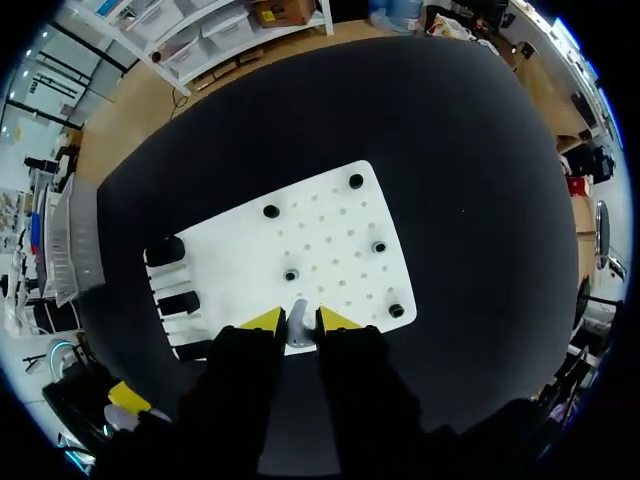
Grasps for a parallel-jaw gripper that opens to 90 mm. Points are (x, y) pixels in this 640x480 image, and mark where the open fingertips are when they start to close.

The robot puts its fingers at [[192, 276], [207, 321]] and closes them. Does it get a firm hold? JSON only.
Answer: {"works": true}

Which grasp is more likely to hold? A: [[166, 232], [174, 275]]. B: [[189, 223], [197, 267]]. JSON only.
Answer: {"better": "A", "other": "slips"}

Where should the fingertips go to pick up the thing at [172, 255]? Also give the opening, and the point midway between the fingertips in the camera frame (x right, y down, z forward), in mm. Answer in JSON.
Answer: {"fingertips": [[166, 234], [175, 273]], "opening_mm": 47, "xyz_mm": [-158, 23, 206]}

